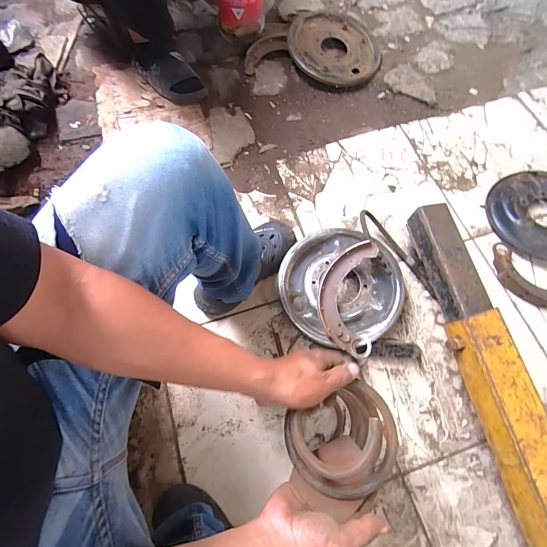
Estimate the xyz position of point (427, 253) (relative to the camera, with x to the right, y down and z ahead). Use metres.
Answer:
(0.315, -0.043, 0.632)

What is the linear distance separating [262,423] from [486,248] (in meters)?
0.664

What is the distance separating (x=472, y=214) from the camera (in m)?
0.795

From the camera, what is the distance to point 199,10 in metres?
1.050

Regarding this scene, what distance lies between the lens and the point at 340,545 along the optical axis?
31.2 cm

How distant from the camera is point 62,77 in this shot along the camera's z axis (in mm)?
903

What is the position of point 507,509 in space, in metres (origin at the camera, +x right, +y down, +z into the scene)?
(0.432, 0.436, 0.588)

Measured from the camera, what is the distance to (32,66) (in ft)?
2.674

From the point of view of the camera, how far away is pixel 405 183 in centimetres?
83.5

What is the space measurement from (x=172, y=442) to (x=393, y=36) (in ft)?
4.445

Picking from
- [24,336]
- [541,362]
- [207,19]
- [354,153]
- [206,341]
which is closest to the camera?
[24,336]

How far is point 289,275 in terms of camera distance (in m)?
0.704

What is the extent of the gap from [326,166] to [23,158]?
799mm

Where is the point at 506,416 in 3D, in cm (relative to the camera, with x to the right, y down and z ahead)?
(36.3, 22.1, 49.1)

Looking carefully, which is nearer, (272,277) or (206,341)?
(206,341)

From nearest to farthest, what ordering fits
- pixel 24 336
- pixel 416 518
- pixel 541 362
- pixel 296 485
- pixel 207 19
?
pixel 24 336, pixel 296 485, pixel 416 518, pixel 541 362, pixel 207 19

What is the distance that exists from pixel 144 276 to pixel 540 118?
1172 millimetres

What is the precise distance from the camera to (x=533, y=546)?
18.87 inches

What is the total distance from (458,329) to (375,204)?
38.5cm

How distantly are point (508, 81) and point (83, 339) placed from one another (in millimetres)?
1287

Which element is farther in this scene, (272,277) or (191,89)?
(191,89)

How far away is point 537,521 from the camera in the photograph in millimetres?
465

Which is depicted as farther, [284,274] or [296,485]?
[284,274]
